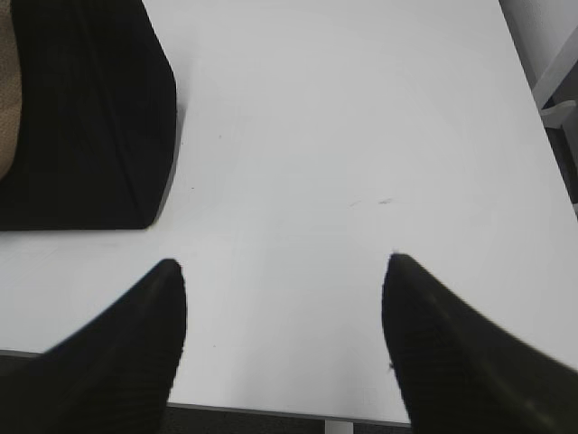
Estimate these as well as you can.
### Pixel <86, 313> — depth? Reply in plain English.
12.4 inches or so.

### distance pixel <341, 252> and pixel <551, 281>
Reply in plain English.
~6.0 inches

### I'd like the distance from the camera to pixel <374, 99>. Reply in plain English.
Depth: 17.9 inches.

